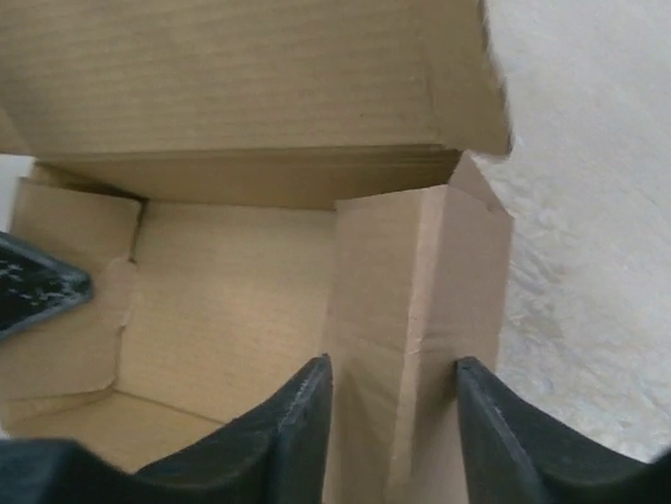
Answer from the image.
The box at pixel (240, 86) is located 0.08 metres from the end effector's fingertips.
